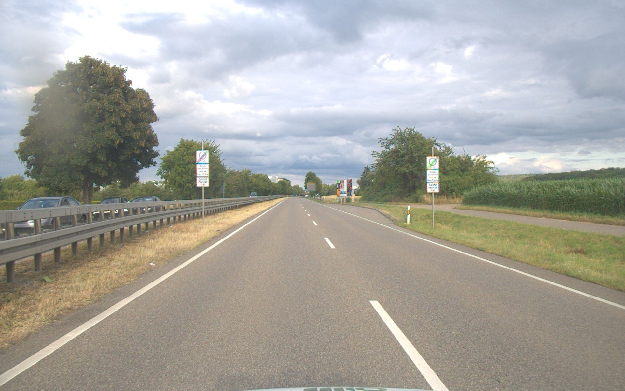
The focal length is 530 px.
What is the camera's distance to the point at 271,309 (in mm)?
7041

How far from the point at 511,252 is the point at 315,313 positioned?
903cm

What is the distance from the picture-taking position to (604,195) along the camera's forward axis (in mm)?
25044

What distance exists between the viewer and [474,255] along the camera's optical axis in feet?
45.4

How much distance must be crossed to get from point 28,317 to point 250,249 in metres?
8.53

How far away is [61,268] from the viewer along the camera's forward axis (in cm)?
1073

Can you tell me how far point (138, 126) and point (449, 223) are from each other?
32.3m

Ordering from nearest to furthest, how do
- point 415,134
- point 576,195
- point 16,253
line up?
point 16,253
point 576,195
point 415,134

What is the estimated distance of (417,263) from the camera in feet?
40.0

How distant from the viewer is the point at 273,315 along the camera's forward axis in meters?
6.71

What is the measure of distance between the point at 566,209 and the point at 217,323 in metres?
26.9

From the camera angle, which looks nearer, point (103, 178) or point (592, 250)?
point (592, 250)

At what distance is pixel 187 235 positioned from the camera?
1889cm

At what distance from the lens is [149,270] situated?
10368 mm

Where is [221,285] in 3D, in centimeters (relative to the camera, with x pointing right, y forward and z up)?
(-164, 896, -151)

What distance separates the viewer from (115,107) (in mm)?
45618

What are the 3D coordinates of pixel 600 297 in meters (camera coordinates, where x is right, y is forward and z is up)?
(4.37, 8.12, -1.55)

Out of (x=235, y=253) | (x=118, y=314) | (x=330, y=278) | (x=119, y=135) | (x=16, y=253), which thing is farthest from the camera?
(x=119, y=135)

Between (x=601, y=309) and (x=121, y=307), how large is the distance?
6.54m

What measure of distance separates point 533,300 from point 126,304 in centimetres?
592

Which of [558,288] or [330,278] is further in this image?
[330,278]

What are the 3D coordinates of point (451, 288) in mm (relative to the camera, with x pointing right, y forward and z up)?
(2260, 8848, -1542)

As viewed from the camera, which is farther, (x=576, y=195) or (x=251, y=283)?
(x=576, y=195)
